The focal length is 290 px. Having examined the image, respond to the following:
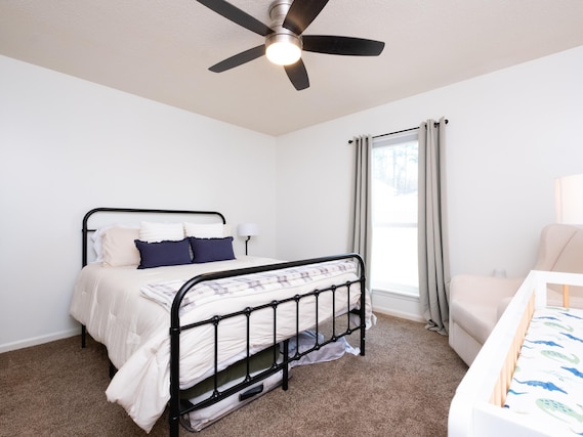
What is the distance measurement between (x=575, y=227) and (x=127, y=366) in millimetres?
2932

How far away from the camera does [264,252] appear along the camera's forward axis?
14.5 feet

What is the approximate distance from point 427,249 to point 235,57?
2.45 m

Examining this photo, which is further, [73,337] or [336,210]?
[336,210]

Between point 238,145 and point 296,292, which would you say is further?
point 238,145

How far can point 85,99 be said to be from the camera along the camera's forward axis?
9.06 ft

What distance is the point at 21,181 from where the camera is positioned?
2.43 m

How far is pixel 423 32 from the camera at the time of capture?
2.07 metres

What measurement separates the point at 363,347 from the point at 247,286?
4.09 feet

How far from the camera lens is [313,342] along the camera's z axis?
7.34 ft

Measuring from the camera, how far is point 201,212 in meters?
3.60

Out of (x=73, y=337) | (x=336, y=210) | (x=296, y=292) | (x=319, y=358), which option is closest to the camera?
(x=296, y=292)

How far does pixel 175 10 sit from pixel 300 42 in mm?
856

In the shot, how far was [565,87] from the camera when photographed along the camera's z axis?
236 cm

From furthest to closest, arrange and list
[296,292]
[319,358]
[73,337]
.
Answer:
[73,337], [319,358], [296,292]

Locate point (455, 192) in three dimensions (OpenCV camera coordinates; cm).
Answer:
(163, -26, 288)

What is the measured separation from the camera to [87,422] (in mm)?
1508

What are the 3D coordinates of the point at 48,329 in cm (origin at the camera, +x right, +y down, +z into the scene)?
(-221, 100, 256)

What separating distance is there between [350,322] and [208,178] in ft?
8.08

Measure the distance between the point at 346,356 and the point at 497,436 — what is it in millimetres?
2020

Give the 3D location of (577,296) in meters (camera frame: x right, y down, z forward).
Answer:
(1.82, 0.50, 1.86)

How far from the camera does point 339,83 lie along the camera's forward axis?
9.32 ft
